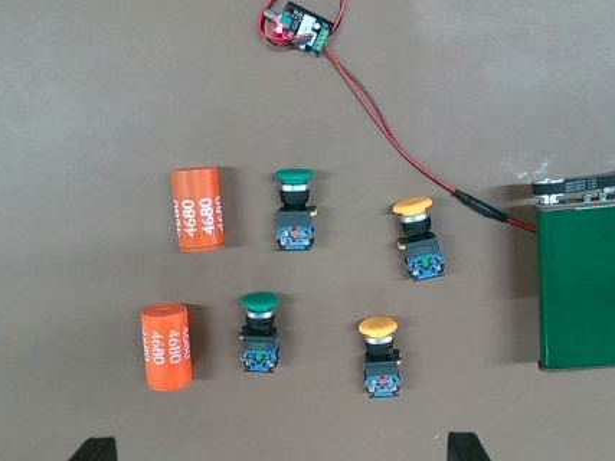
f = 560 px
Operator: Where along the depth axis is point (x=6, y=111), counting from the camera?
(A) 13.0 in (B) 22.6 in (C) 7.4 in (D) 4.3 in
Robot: B
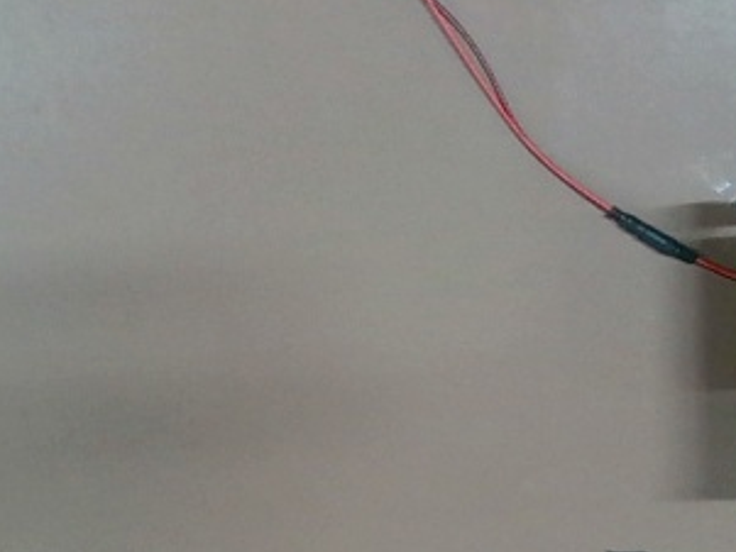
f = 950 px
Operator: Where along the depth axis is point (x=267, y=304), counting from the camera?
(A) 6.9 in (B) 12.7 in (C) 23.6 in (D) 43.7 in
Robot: C
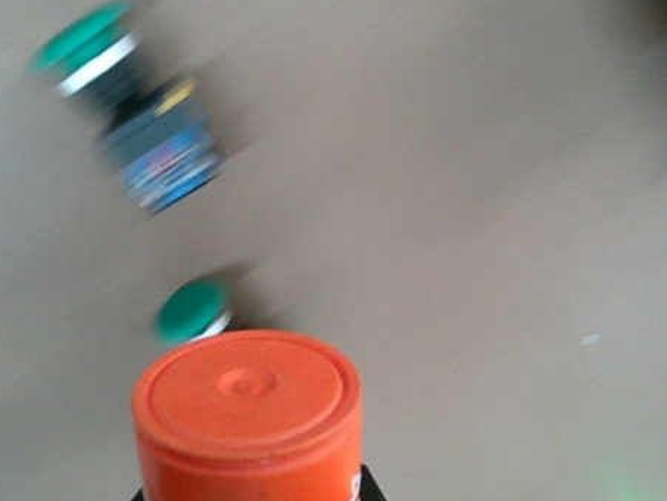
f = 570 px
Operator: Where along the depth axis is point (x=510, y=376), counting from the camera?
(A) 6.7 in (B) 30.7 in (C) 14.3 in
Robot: C
